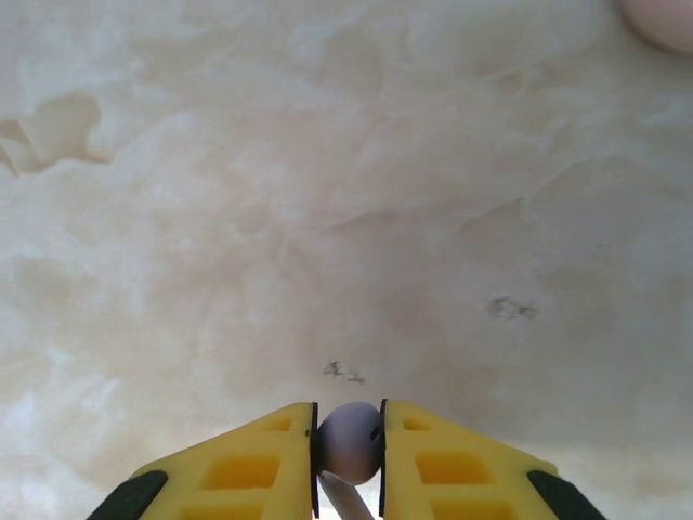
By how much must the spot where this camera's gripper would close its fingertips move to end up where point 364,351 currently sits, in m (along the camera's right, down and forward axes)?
(0.005, -0.009, 0.037)

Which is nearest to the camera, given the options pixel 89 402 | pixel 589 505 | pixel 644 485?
pixel 589 505

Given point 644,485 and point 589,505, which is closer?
point 589,505

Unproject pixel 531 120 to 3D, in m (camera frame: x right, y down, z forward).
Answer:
(0.056, -0.044, 0.128)

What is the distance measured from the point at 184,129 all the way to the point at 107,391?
90 mm

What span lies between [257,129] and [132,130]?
4.4 cm

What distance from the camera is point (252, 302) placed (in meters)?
0.14

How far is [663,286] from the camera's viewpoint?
0.12 meters

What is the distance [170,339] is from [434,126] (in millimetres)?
108

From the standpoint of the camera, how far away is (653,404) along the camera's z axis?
12.0 centimetres

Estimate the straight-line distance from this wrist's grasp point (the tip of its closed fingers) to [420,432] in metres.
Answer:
0.02

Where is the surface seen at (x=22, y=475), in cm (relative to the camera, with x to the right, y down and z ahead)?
(-10.8, 7.0, 14.1)

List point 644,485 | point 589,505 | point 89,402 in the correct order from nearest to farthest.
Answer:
1. point 589,505
2. point 644,485
3. point 89,402

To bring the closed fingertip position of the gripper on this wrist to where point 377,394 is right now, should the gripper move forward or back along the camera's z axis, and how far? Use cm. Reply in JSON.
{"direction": "forward", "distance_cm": 3.6}

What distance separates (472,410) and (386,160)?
0.08m

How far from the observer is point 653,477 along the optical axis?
0.391ft

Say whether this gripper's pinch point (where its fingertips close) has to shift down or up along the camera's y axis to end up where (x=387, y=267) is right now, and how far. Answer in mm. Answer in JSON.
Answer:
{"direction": "up", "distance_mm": 35}

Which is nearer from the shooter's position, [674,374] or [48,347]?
[674,374]

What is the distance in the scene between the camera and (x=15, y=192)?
0.15 meters

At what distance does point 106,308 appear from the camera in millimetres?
141

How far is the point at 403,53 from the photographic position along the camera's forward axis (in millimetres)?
134

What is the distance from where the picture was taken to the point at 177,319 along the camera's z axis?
0.14m

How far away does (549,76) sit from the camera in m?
0.13

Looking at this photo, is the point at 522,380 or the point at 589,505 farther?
the point at 522,380

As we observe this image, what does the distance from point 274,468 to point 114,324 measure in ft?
0.32

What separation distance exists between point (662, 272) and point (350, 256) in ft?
0.30

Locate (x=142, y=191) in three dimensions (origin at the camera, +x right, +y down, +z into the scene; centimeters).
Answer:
(-6.8, -2.4, 14.1)
